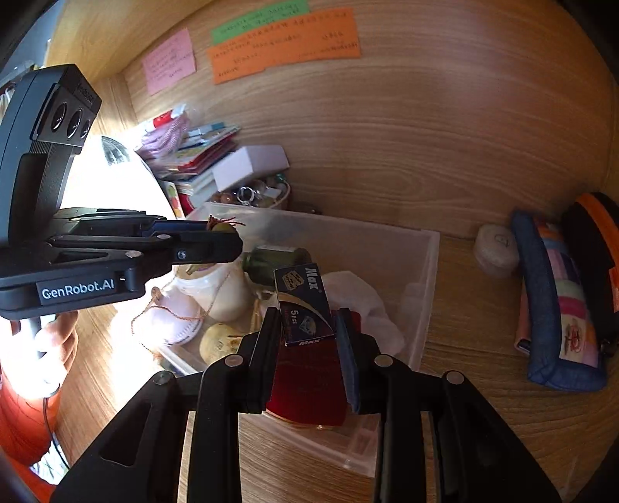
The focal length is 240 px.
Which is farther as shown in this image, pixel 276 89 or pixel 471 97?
pixel 276 89

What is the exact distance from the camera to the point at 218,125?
0.998ft

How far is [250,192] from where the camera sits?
0.295m

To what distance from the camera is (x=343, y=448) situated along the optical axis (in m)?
0.127

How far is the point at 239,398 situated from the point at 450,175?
283 mm

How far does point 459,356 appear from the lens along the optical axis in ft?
0.523

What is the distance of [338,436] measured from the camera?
13.4 cm

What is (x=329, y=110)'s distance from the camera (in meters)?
0.241

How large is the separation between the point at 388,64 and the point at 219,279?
268 millimetres

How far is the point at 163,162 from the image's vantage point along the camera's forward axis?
258 mm

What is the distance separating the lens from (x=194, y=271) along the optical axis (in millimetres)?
190

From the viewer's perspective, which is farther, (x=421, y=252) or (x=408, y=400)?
(x=421, y=252)

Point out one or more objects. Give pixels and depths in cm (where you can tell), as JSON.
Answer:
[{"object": "white cloth", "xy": [360, 298], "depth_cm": 18.7}, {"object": "bin", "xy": [430, 271]}, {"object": "blue patchwork pencil case", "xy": [557, 310]}, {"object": "red pouch", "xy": [310, 379], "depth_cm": 13.1}]

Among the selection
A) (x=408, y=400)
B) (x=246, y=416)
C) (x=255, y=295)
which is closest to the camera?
(x=408, y=400)

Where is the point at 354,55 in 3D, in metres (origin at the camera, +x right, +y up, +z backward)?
(0.049, 0.211, -0.183)

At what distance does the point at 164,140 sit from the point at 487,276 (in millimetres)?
443

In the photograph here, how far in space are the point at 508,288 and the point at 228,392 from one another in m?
0.276

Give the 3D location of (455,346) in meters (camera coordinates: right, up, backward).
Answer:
(0.128, -0.079, -0.167)
